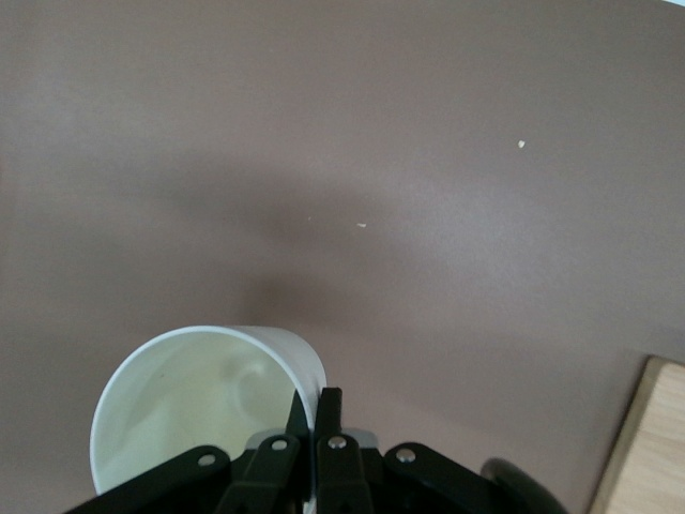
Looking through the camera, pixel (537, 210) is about 0.30 meters away.
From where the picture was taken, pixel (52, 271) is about 0.33 meters away.
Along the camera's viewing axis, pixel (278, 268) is 0.31 meters out.
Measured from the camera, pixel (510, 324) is 0.30 meters away.
